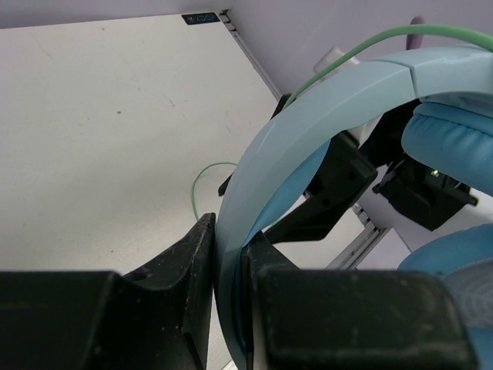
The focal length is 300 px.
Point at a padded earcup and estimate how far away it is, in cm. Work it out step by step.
Pixel: (447, 138)
Endpoints: (443, 173), (470, 112)
Apparent span = √((470 - 443)² + (173 - 112)²) = 67 px
Physical span ≈ 2.4 cm
Depth = focal length · physical span / apparent span = 300 · 2.4 / 67 = 10.7 cm
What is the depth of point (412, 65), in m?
0.09
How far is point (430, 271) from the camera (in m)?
0.17
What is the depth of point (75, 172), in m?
0.50
